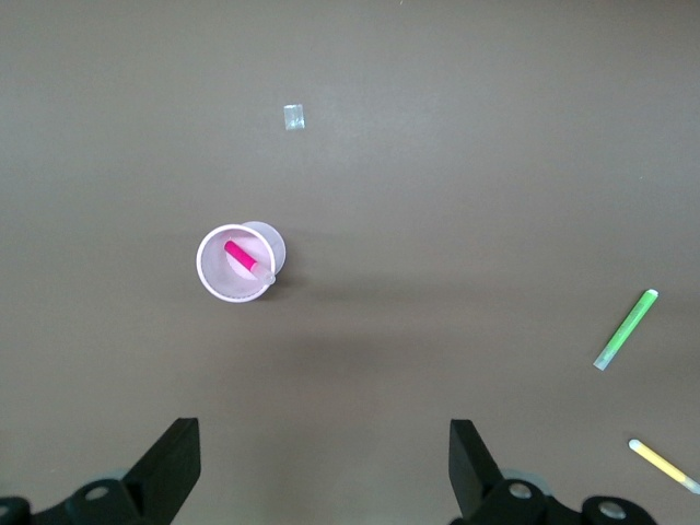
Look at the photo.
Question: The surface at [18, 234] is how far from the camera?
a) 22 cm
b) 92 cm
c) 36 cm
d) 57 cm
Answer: d

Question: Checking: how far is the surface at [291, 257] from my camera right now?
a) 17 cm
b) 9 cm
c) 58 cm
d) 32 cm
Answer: c

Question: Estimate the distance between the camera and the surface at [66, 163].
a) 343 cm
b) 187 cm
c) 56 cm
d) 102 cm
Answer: c

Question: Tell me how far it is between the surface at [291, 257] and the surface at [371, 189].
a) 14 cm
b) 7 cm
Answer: a

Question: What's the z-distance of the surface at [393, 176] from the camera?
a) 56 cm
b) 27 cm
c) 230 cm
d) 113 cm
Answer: a

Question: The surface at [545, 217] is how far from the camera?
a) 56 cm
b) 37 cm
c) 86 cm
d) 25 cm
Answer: a

